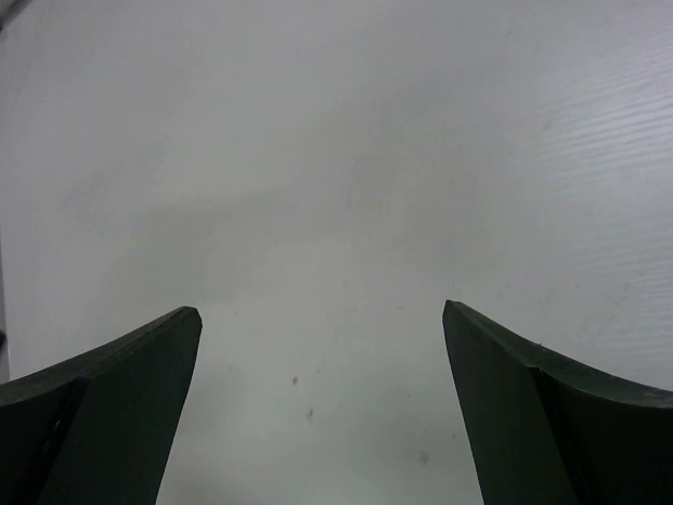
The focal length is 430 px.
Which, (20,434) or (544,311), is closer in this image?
(20,434)

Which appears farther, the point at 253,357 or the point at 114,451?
the point at 253,357

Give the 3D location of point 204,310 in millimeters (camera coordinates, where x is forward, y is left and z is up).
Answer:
(381, 118, -52)

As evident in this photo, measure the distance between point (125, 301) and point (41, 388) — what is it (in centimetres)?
40.6

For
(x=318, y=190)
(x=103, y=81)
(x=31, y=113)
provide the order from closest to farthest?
(x=318, y=190), (x=103, y=81), (x=31, y=113)

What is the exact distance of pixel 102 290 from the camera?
1.540ft

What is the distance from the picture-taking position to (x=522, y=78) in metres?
0.239

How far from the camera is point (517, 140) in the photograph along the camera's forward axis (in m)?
0.241

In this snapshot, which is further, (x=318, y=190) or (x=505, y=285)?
(x=318, y=190)

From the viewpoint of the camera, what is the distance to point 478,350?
11.5 cm

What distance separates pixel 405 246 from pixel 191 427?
269 mm

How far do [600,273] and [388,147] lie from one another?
14.5 cm

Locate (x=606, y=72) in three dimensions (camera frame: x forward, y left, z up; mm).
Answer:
(218, -138, 92)

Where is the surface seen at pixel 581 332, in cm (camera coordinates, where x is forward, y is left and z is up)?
(22.3, -12.9, -4.2)

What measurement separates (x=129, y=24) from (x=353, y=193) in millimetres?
334

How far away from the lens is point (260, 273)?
34.5 cm

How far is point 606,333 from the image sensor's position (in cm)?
21.7

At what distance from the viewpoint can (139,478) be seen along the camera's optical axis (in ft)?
0.338

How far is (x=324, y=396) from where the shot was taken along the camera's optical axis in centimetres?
31.2

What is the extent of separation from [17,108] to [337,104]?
1.744 feet

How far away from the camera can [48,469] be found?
7.1 centimetres

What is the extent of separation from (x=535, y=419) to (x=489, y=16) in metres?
0.244

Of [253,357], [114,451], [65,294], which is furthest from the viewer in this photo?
[65,294]
